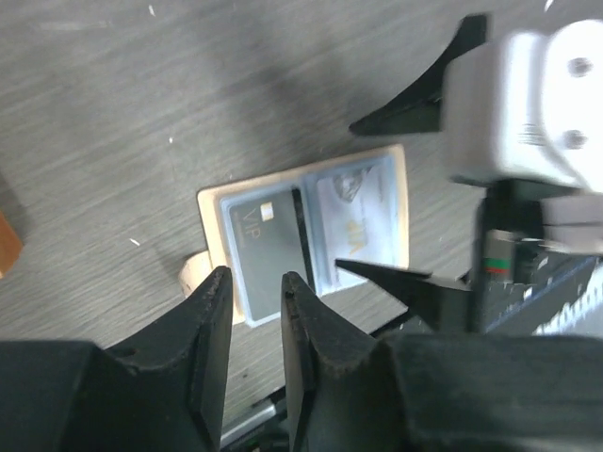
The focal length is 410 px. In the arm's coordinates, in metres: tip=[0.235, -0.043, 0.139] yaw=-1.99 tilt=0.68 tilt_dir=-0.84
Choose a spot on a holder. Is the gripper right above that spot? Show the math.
Holder: at (209, 205)
Where the gripper would land: (194, 207)
Gap right in the image ~ 0.009 m
Gap up in the image ~ 0.001 m
Image right, in the arm's axes = (cos(yaw), sin(yaw)) = (cos(-1.99), sin(-1.99)) = (-0.407, -0.913)
Image up, in the arm's axes = (-sin(yaw), cos(yaw)) = (0.913, -0.407)
Move = gap right * image right + gap up * image up = 0.009 * (-0.407, -0.913) + 0.001 * (0.913, -0.407) = (-0.003, -0.009) m
New position = tip + move = (0.235, -0.043) + (-0.003, -0.009) = (0.232, -0.052) m
Length of the move = sqrt((-0.003)**2 + (-0.009)**2) = 0.009 m
Lined up (within 0.02 m)? 0.009 < 0.02, so yes
